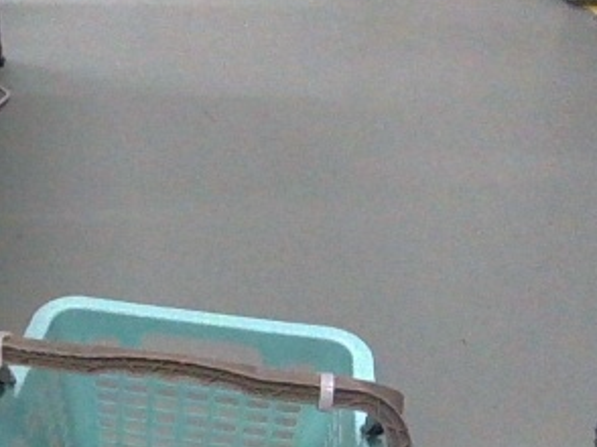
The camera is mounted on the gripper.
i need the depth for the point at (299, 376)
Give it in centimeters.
47.6 centimeters, roughly.
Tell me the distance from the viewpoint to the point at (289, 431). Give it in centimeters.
I'd estimate 73.7 centimeters.
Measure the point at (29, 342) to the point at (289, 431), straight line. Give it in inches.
Looks like 12.9 inches.
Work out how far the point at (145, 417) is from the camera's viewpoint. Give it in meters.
Depth: 0.739 meters.
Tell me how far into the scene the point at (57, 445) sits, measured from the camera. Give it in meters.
Around 0.689 meters.
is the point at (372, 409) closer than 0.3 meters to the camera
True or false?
False
